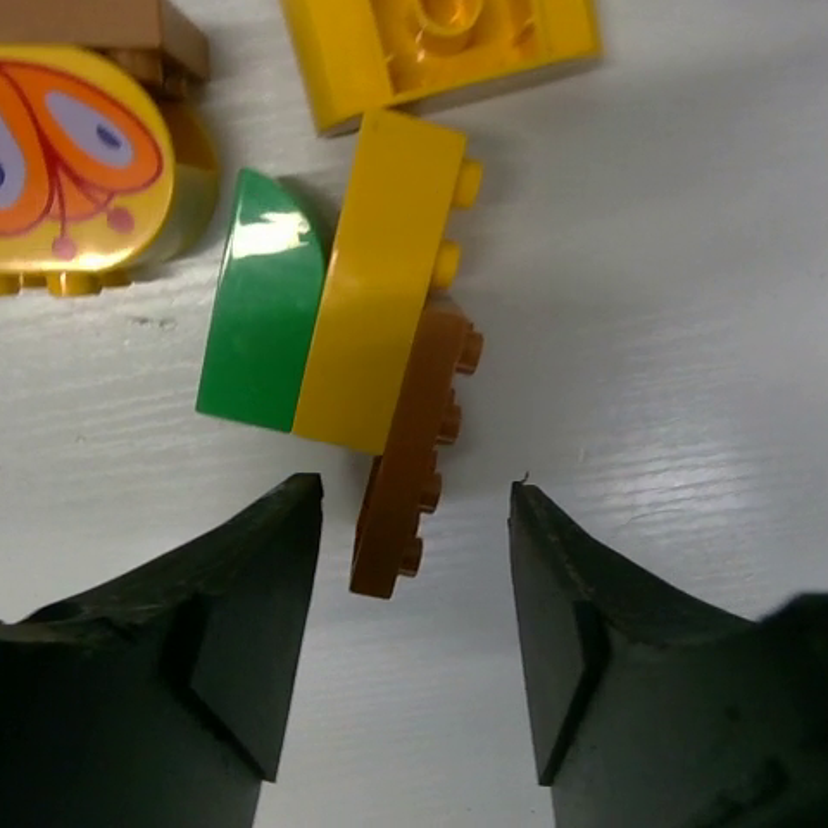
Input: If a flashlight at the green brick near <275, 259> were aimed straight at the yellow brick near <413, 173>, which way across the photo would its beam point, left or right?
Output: Right
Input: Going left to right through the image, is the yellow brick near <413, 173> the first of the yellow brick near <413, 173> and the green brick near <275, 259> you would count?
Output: No
